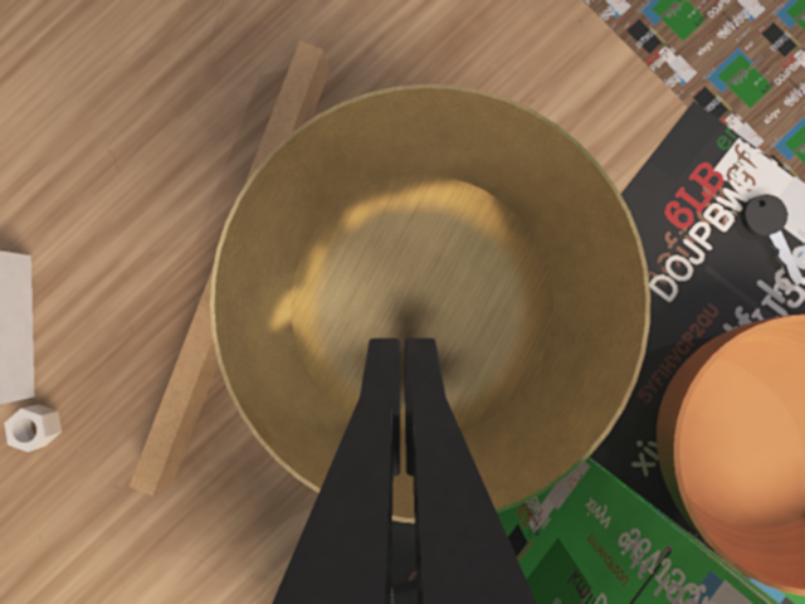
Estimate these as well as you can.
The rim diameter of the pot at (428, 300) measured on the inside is 0.14 m.
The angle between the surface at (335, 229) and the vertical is 90°.
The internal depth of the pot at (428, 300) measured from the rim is 0.07 m.
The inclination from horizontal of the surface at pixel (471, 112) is 87°.
